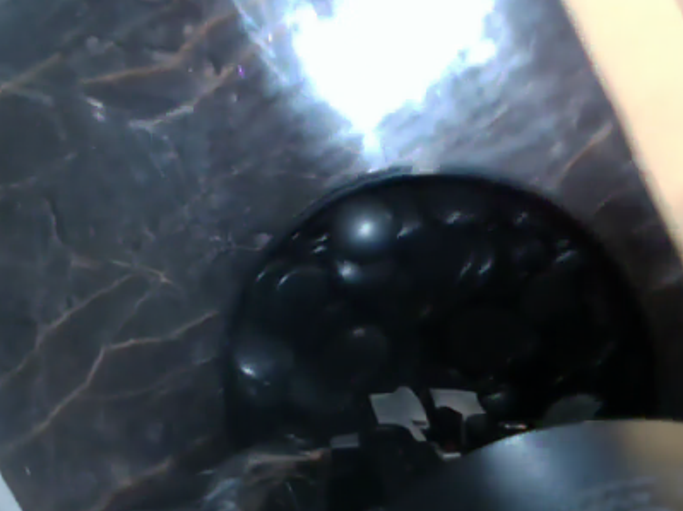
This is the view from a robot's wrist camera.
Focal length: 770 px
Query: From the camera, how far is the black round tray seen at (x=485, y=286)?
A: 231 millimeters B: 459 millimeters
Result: A
